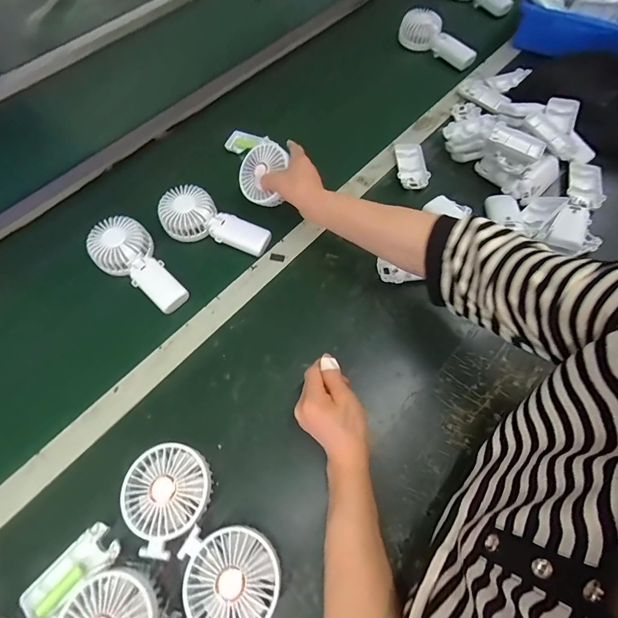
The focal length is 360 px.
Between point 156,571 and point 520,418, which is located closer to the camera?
point 520,418

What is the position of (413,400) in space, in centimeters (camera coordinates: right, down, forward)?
(12.7, 11.1, 43.2)

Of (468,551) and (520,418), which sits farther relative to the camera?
(520,418)

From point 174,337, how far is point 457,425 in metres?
0.376

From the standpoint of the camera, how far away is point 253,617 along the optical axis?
316 millimetres

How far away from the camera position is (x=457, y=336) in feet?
1.535

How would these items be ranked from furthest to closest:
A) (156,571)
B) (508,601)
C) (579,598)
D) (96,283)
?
(96,283), (156,571), (508,601), (579,598)

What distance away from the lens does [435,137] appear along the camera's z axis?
24.85 inches

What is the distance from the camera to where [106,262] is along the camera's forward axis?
527mm

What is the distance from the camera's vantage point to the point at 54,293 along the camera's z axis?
0.643m

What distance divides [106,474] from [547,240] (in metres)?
0.652

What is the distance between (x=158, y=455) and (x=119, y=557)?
103mm

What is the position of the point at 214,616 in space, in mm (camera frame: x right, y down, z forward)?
(-88, 288, 333)

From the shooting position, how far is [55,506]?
401mm

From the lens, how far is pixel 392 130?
1069 mm

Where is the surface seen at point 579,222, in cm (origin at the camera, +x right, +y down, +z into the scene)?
(40.2, -12.9, 53.0)

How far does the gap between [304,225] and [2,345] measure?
55.4 cm

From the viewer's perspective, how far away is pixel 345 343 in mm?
476

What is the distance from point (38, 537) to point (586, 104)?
1.025 metres

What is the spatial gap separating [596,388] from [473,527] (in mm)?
139

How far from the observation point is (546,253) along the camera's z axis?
12.48 inches

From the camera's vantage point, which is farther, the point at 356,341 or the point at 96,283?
the point at 96,283

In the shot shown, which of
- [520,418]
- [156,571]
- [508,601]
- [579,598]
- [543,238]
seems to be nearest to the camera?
[579,598]
